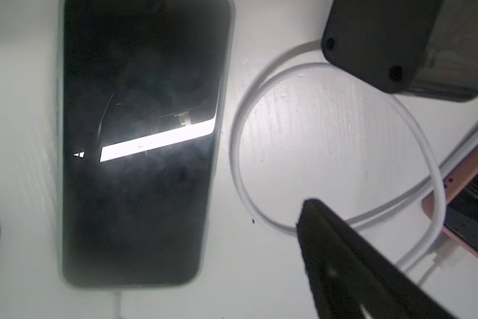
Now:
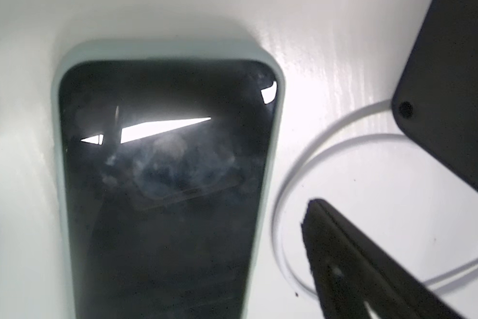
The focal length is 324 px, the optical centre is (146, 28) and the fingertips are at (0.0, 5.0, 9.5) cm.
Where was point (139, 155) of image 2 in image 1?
[123, 65]
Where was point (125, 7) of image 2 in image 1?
out of view
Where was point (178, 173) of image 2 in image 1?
[154, 82]
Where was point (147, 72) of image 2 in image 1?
out of view
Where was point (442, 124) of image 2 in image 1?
[352, 45]
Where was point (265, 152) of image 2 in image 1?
[221, 67]
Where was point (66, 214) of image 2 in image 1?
[62, 122]
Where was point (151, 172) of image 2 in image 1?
[132, 81]
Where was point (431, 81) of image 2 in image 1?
[347, 12]
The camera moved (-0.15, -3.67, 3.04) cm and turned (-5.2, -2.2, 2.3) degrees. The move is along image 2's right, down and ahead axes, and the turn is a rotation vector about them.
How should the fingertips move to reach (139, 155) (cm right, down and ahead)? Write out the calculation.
In image 1: (123, 65)
Lens distortion: small
With the camera's turn undone = (123, 65) rotated by (5.2, 2.2, -2.3) degrees = (136, 36)
Disparity in y = 36 − 155 = -119 px
Pixels from centre = 36 − 28 = 8 px
Depth = (focal length × move down − pixels from centre × move ahead) / disparity = (324 × (-3.67) − 8 × 3.04) / (-119) = (-1189.08 − 24.32) / (-119) = -1213.4 / (-119) = 10.2 cm
Right of the camera ≈ -0.2 cm
Down from the camera ≈ 3.8 cm
Offset = (right, down, depth) − fingertips = (-0.2, 3.8, 10.2) − (0.0, 5.0, 9.5) = (-0.2, -1.2, 0.7) cm
If I closed now, would that point be between the fingertips? maybe
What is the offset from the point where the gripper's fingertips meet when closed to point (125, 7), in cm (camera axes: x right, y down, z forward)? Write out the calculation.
In image 1: out of view, so can't triangulate
Depth by eye ≈ 10.1 cm
Right of the camera = (x − centre x) × depth / focal length = (125 − 146) × 10.1 / 324 = -0.7 cm
Down from the camera = (y − centre y) × depth / focal length = (7 − 28) × 10.1 / 324 = -0.7 cm
Offset = (right, down, depth) − fingertips = (-0.7, -0.7, 10.1) − (0.0, 5.0, 9.5) = (-0.7, -5.7, 0.6) cm
If I closed now, would that point be between the fingertips? no
